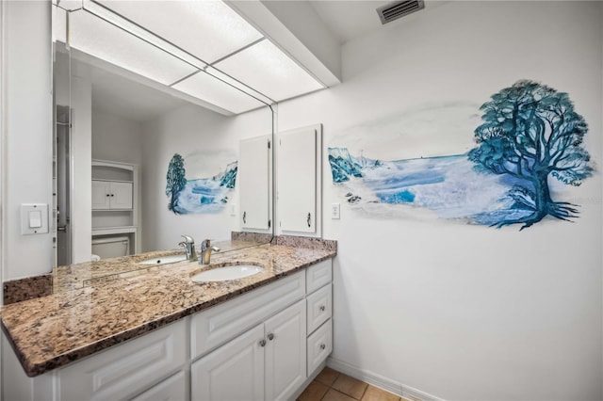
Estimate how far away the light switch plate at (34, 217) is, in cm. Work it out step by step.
Edge pixels: (34, 203), (34, 234)
Actual size ≈ 11.6 cm
Size in the image = 234 − 203 = 31 px
Focal length ≈ 250 px
Distance = focal length × actual size / size in the image = 250 × 11.6 / 31 = 93.5 cm
